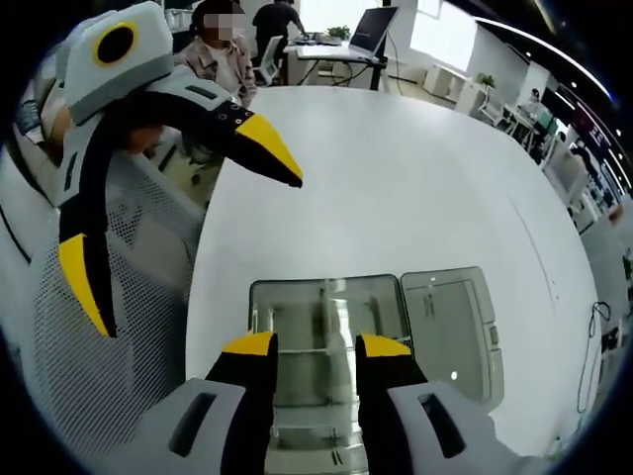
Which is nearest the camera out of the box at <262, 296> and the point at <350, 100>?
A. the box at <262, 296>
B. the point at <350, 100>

A

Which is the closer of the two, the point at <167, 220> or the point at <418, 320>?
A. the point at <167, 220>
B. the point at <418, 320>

B

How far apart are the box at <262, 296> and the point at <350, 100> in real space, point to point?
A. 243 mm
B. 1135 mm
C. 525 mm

C

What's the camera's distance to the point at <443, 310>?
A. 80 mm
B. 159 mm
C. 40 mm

B

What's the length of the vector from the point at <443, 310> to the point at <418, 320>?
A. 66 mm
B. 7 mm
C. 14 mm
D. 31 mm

D

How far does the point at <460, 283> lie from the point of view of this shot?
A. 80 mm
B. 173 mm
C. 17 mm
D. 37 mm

B

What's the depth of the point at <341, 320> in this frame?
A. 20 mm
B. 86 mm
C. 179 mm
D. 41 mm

C

